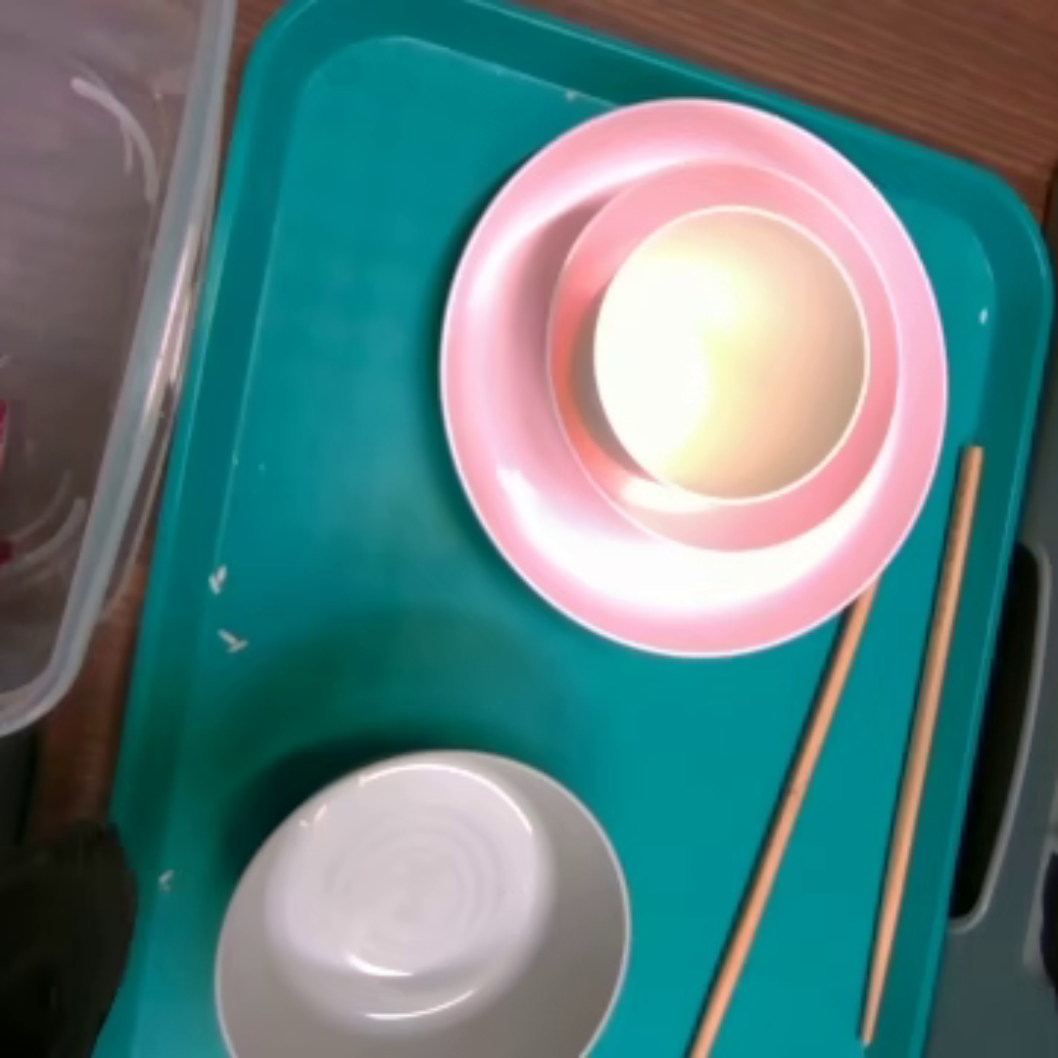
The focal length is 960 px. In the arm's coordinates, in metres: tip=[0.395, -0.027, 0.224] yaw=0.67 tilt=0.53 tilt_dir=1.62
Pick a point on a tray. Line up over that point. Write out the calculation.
Tray: at (404, 650)
Where the gripper would land: (365, 609)
Gap right in the picture ≈ 0.012 m
Gap up in the picture ≈ -0.014 m
Picture right, in the arm's axes = (cos(yaw), sin(yaw)) = (cos(0.67), sin(0.67)) = (0.784, 0.621)
Picture up, in the arm's axes = (-sin(yaw), cos(yaw)) = (-0.621, 0.784)
Move = gap right · picture right + gap up · picture up = 0.012 · (0.784, 0.621) + (-0.014) · (-0.621, 0.784) = (0.018, -0.004) m
New position = tip + move = (0.395, -0.027) + (0.018, -0.004) = (0.413, -0.031) m
Length of the move = √(0.018² + (-0.004)²) = 0.018 m
Lined up before the move (within 0.02 m)? 0.018 < 0.02, so yes
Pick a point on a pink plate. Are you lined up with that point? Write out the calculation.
Pink plate: at (686, 601)
Where the gripper would land: (365, 609)
Gap right in the picture ≈ 0.108 m
Gap up in the picture ≈ 0.001 m
Picture right, in the arm's axes = (cos(yaw), sin(yaw)) = (cos(0.67), sin(0.67)) = (0.784, 0.621)
Picture up, in the arm's axes = (-sin(yaw), cos(yaw)) = (-0.621, 0.784)
Move = gap right · picture right + gap up · picture up = 0.108 · (0.784, 0.621) + 0.001 · (-0.621, 0.784) = (0.084, 0.068) m
New position = tip + move = (0.395, -0.027) + (0.084, 0.068) = (0.479, 0.041) m
Length of the move = √(0.084² + 0.068²) = 0.108 m
Lined up (within 0.02 m)? 0.108 ≥ 0.02, so no
